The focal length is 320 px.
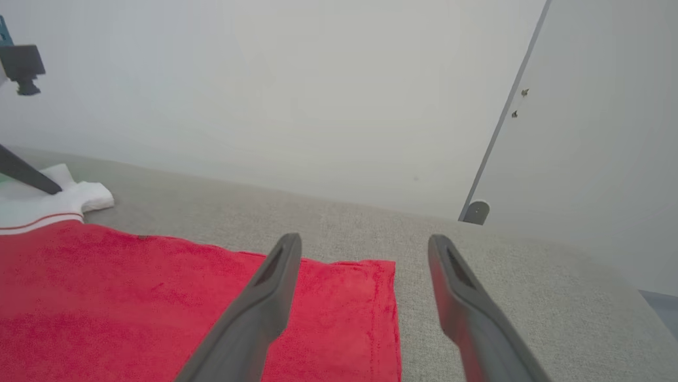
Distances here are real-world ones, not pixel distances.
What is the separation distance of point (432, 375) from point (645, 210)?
0.667 meters

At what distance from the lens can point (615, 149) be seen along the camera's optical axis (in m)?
0.542

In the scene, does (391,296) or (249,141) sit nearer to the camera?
(391,296)

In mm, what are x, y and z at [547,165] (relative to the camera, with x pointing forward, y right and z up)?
(578, 390, 49)

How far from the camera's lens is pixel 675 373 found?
23.9 cm

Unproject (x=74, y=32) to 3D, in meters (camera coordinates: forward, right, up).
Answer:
(0.531, -0.415, 0.248)

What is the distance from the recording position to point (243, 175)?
0.622m

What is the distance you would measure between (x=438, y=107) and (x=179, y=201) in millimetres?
389

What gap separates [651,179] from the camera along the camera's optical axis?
55.6 centimetres

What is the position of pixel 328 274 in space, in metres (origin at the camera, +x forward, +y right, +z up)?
(0.276, -0.009, -0.072)

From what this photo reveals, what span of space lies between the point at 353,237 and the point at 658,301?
2.863ft

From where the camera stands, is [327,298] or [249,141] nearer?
[327,298]

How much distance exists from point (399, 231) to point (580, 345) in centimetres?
19.6

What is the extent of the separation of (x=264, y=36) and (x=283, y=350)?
443 millimetres

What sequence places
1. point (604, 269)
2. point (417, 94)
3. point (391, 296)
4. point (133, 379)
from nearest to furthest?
1. point (133, 379)
2. point (391, 296)
3. point (604, 269)
4. point (417, 94)

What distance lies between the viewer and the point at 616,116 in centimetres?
51.7

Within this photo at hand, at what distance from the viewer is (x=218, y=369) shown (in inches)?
2.49

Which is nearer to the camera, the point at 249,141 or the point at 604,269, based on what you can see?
the point at 604,269

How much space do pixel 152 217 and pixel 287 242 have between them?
28.0 centimetres

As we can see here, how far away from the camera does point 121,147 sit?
2.057 ft

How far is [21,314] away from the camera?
0.714 feet

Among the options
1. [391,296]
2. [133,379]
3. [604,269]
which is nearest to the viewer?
[133,379]

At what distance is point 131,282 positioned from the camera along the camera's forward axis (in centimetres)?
25.2
